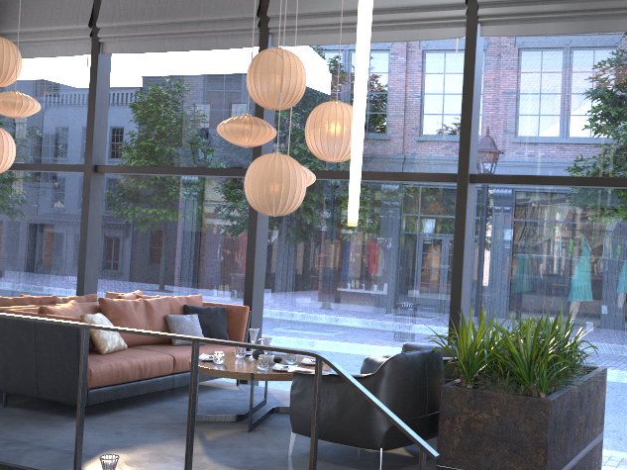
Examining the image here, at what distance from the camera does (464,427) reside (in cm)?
538

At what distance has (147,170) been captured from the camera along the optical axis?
904 cm

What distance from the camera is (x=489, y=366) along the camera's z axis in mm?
5766

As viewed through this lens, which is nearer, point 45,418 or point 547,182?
point 45,418

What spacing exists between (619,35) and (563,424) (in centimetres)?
332

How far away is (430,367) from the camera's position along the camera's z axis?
5.60 m

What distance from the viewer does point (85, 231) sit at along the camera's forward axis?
30.6ft

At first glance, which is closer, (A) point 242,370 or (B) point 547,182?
(A) point 242,370

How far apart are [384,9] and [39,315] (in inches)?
151

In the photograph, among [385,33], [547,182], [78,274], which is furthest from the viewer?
[78,274]

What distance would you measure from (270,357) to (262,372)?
1.21 feet

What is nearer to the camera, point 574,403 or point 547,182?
point 574,403

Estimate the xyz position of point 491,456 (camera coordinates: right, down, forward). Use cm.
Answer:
(109, 135, 528)

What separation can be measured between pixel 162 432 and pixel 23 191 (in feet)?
15.8

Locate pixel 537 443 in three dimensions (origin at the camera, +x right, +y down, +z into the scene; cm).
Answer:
(133, 125, 515)

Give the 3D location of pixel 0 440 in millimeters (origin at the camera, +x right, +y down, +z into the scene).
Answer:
(-1995, 1319, 5796)

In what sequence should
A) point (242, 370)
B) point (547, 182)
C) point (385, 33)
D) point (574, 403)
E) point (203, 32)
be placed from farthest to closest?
1. point (203, 32)
2. point (385, 33)
3. point (547, 182)
4. point (242, 370)
5. point (574, 403)

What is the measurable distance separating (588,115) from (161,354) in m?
4.00

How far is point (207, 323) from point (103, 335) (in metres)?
1.23

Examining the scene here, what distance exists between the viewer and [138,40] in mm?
9103

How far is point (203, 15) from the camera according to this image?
28.3 feet

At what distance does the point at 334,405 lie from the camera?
5.41 metres

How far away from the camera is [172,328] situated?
7.81m
